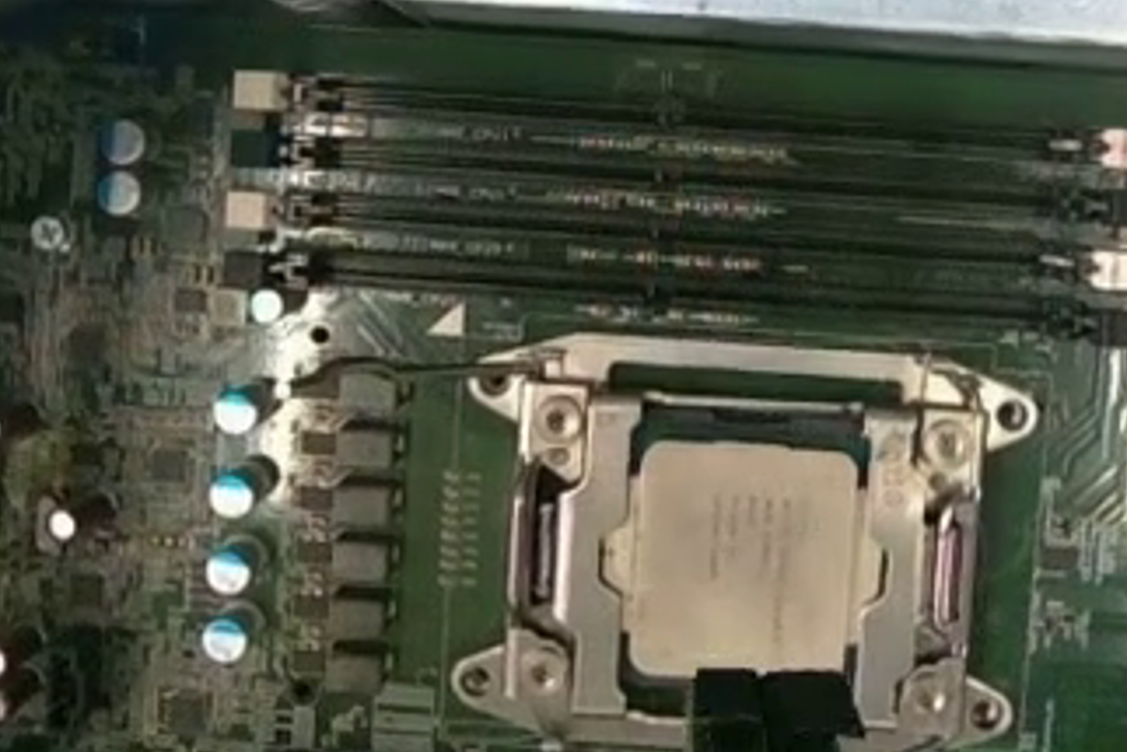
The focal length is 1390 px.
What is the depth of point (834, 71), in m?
0.253
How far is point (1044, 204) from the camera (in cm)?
25.2
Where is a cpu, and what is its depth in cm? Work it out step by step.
Pixel: (747, 554)
Edges: (607, 561), (859, 561)
Size in the image = 859 - 607 = 252 px
Actual size ≈ 4.5 cm
Depth = focal length * actual size / size in the image = 1390 * 4.5 / 252 = 24.8 cm
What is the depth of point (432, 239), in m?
0.254
